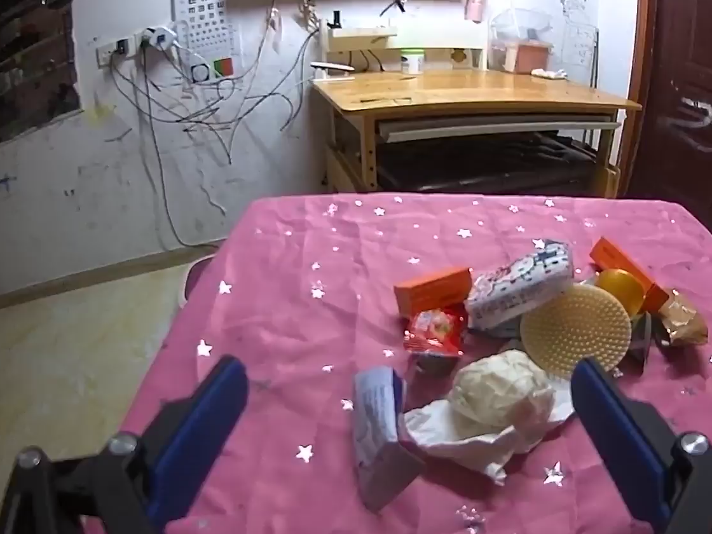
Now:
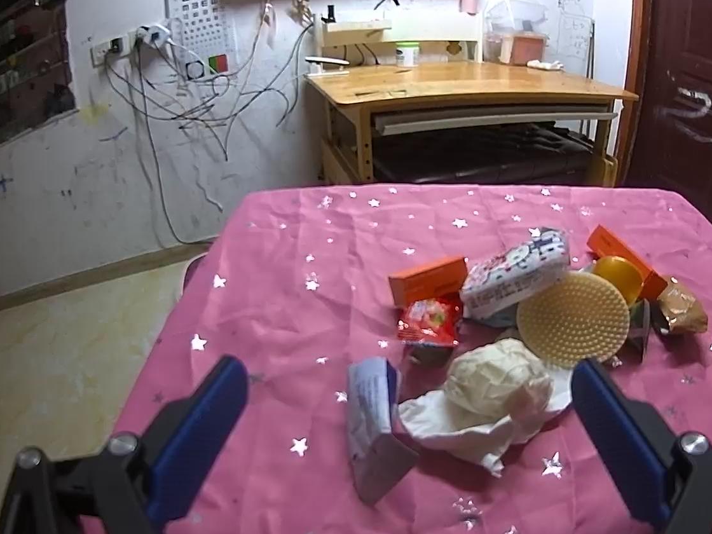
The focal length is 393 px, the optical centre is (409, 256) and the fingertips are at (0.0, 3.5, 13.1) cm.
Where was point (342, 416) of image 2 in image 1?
[348, 423]
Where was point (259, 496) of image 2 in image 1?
[265, 502]
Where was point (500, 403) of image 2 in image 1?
[504, 413]
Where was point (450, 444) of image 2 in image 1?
[454, 452]
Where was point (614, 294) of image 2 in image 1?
[616, 306]
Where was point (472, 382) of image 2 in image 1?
[477, 392]
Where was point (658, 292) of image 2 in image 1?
[660, 304]
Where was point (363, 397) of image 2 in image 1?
[369, 406]
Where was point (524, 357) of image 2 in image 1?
[528, 368]
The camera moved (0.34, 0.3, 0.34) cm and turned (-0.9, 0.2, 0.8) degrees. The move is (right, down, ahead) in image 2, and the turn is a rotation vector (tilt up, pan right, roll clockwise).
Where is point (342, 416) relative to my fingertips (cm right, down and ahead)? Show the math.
In image 1: (348, 423)
Lens distortion: small
Without the rotation = (348, 423) rotated by (0.9, -0.2, -0.8) degrees = (349, 417)
Shift in x = 349 − 342 = 7 px, too small to triangulate
Depth by eye ≈ 20.6 cm
Right of the camera ≈ -3.8 cm
Down from the camera ≈ 9.0 cm
Offset = (right, down, depth) − fingertips = (-3.8, 9.0, 20.6) − (0.0, 3.5, 13.1) = (-3.8, 5.5, 7.5) cm
Between the fingers? no
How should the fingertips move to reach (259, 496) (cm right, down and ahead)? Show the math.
In image 1: (265, 502)
Lens distortion: too large to triangulate
Depth by eye ≈ 16.0 cm
Right of the camera ≈ -7.6 cm
Down from the camera ≈ 12.1 cm
Offset = (right, down, depth) − fingertips = (-7.6, 12.1, 16.0) − (0.0, 3.5, 13.1) = (-7.6, 8.6, 2.9) cm
Between the fingers? no
